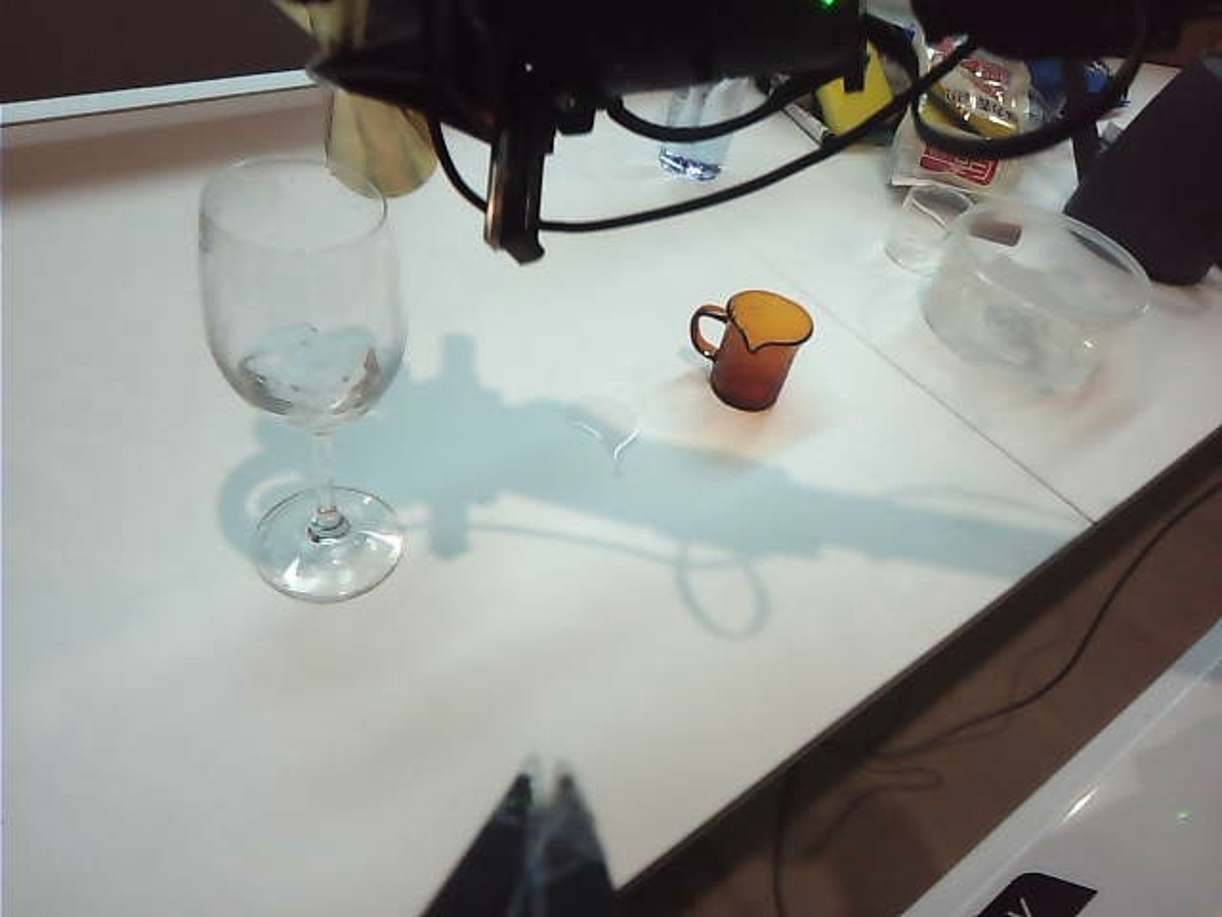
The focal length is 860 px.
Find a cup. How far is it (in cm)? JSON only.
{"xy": [766, 323], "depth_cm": 59.3}
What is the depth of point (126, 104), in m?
0.708
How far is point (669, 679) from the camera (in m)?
0.442
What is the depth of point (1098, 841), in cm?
41.4
